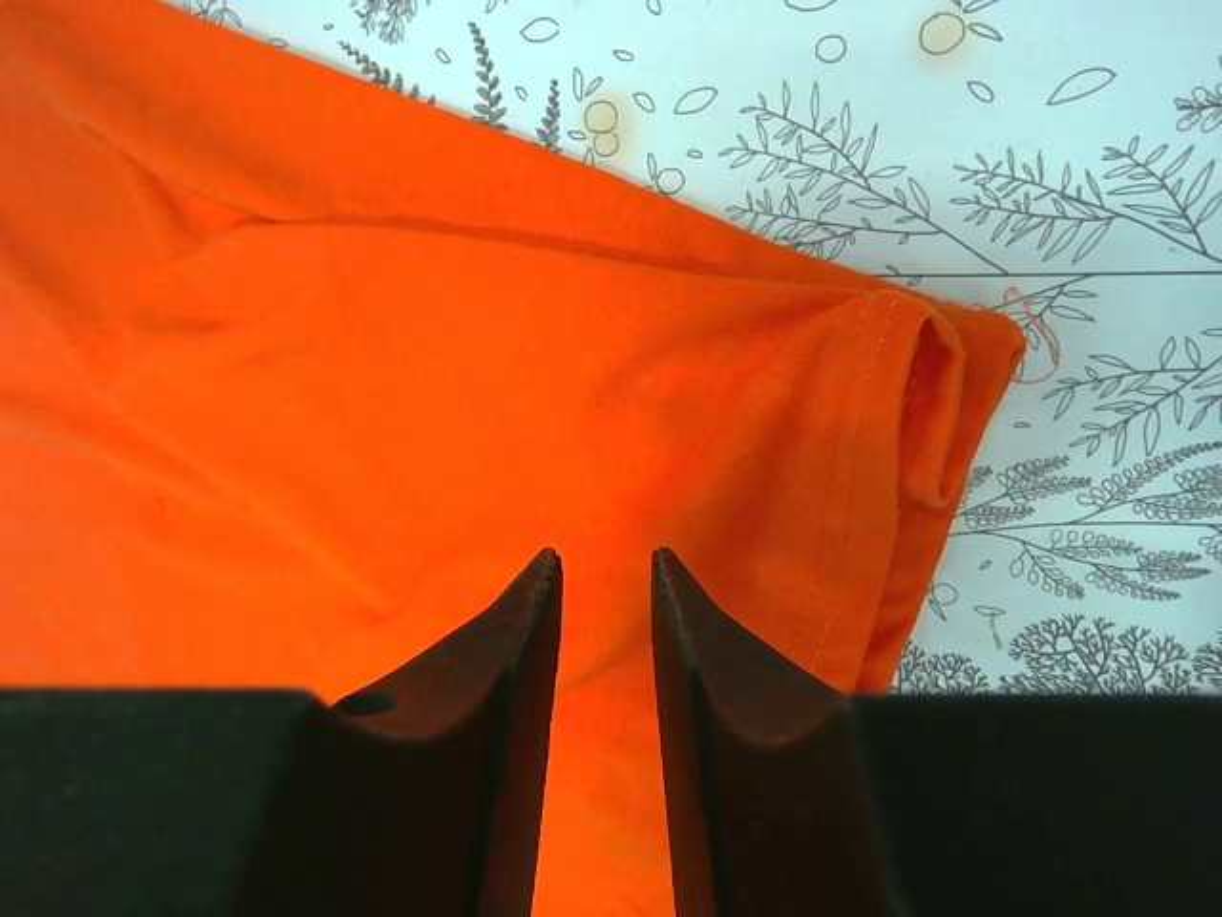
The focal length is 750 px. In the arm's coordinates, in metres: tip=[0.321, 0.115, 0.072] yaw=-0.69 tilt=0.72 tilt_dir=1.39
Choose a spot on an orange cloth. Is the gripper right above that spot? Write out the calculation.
Orange cloth: at (346, 348)
Spot straight below the gripper: (682, 497)
Gap right in the picture: about -0.104 m
Gap up in the picture: about 0.033 m
Picture right, in the arm's axes = (cos(yaw), sin(yaw)) = (cos(-0.69), sin(-0.69)) = (0.771, -0.637)
Picture up, in the arm's axes = (-sin(yaw), cos(yaw)) = (0.637, 0.771)
Move = gap right * picture right + gap up * picture up = -0.104 * (0.771, -0.637) + 0.033 * (0.637, 0.771) = (-0.059, 0.092) m
Goal = tip + move = (0.321, 0.115) + (-0.059, 0.092) = (0.262, 0.207) m
Length of the move = sqrt((-0.059)^2 + 0.092^2) = 0.109 m
Lined up (within 0.02 m)? 0.109 >= 0.02, so no
